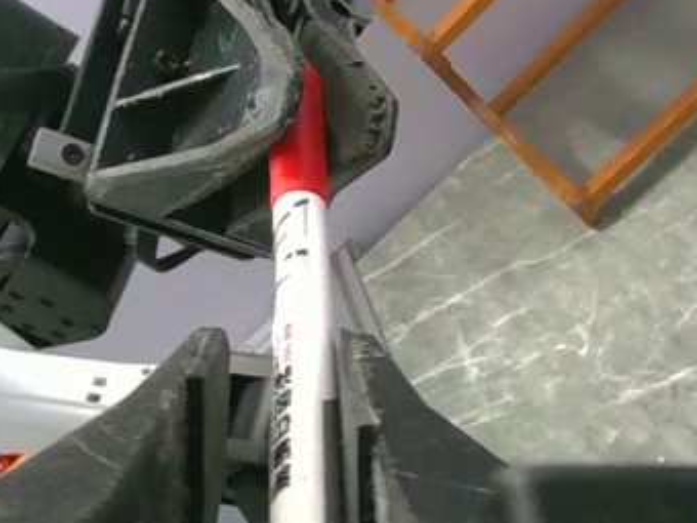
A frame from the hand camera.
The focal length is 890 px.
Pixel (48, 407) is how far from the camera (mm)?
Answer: 497 mm
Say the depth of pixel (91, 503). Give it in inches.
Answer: 3.0 in
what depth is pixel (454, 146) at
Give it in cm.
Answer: 76.0 cm
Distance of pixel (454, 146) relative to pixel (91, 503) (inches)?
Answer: 27.7 in
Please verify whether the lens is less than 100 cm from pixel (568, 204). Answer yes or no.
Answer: yes
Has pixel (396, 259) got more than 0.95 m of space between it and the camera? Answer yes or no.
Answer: no
